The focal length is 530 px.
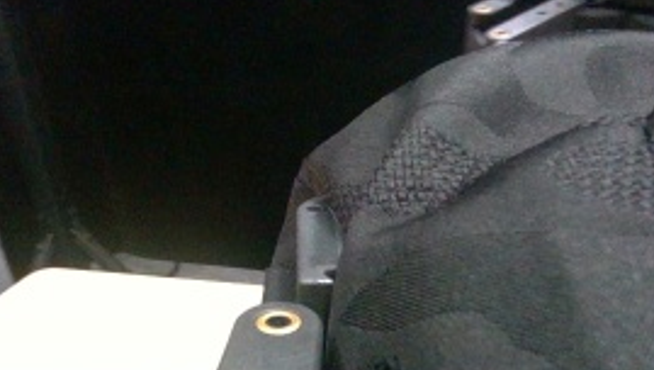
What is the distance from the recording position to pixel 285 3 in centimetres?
108.0

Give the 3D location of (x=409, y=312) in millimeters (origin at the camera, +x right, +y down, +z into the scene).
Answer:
(11, 17, 70)

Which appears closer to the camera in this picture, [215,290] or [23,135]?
[215,290]

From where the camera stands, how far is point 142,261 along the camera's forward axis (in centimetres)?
149.6

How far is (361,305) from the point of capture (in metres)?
0.076

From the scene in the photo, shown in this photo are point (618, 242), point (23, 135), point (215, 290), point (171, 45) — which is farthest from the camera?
point (23, 135)

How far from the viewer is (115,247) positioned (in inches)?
56.26

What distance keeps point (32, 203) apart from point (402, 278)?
1647mm

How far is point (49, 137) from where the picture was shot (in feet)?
4.332

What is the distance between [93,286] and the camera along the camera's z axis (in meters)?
0.627

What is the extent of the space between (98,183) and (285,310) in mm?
1422

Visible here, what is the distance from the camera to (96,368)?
47.9 cm

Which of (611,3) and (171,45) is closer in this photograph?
(611,3)

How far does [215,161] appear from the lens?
49.23 inches

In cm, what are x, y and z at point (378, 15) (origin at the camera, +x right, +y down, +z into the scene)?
(9.6, -32.2, 104.4)

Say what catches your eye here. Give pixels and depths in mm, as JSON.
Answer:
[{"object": "cap", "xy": [570, 295], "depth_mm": 59}]

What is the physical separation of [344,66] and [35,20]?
75.9 centimetres

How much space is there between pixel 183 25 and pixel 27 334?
2.615 feet
